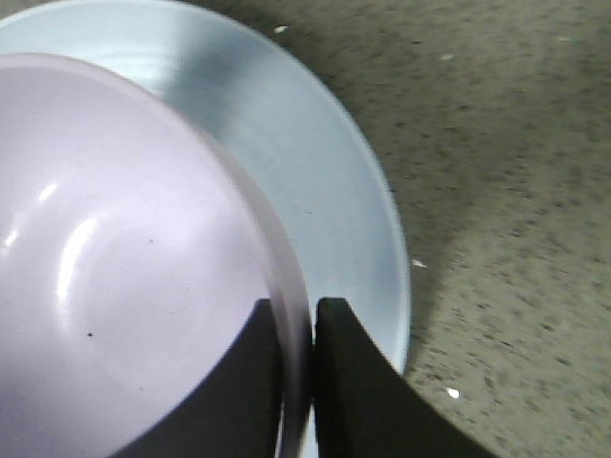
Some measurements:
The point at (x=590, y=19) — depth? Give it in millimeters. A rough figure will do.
The camera is 220 millimetres from the point at (x=590, y=19).
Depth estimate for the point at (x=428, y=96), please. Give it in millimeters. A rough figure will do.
Close to 223 millimetres.
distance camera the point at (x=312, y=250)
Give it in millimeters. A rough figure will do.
216 millimetres, roughly.
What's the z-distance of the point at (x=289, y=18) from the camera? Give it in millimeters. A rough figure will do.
About 227 millimetres from the camera.
